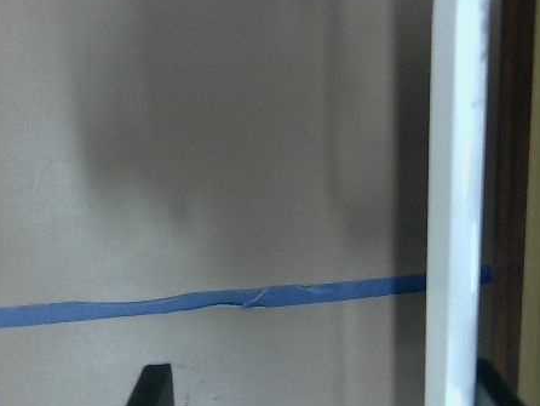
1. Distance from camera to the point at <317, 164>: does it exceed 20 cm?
Yes.
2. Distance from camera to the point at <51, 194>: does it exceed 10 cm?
Yes.
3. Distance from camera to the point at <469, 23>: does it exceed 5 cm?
Yes.
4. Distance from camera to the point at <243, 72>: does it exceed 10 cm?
Yes.
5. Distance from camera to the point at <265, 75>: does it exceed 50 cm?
No.
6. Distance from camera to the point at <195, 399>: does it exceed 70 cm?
No.
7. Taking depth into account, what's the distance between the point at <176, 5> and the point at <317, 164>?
10.0 cm.
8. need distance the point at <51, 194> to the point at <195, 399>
12.5 cm.
